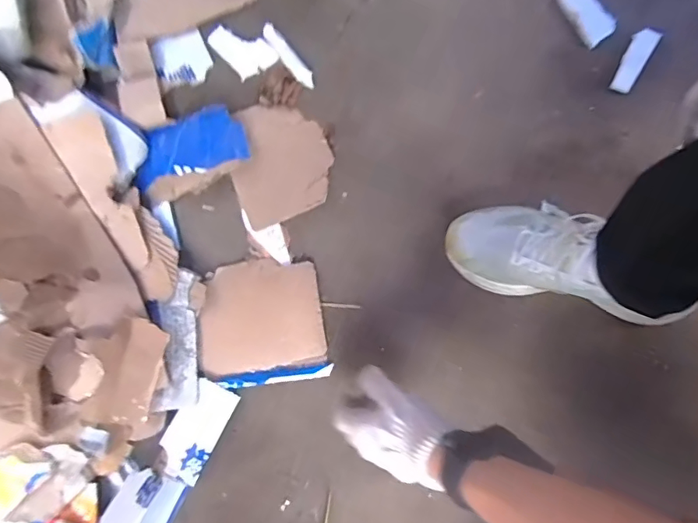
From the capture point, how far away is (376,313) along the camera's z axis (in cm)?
63.5

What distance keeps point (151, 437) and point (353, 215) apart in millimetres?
367

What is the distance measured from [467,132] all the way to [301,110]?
23.1 centimetres

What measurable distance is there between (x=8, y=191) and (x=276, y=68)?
1.168ft

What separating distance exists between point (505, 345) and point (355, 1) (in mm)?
526

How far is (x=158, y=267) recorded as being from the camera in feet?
2.05

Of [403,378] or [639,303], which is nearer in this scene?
[639,303]

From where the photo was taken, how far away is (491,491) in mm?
345

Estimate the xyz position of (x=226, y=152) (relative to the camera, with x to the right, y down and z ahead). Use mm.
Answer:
(-158, -142, 659)

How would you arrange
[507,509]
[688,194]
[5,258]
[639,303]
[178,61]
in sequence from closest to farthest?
[507,509], [688,194], [639,303], [5,258], [178,61]

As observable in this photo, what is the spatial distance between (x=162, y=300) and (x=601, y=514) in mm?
510

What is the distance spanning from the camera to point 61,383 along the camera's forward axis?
1.836 ft

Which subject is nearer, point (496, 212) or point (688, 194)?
point (688, 194)

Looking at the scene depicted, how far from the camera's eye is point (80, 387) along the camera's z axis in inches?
22.37

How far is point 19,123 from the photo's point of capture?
0.63 m

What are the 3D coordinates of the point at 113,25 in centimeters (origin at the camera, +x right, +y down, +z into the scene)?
(-32.6, -32.8, 71.2)

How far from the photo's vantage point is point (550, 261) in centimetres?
53.8

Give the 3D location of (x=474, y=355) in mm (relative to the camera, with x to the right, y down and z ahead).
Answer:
(158, 117, 615)

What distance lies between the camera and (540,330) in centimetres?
61.4

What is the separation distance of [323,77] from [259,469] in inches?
20.26

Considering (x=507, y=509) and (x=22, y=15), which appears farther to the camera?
(x=22, y=15)

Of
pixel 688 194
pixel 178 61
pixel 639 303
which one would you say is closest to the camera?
pixel 688 194

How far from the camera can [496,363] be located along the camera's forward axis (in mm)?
609
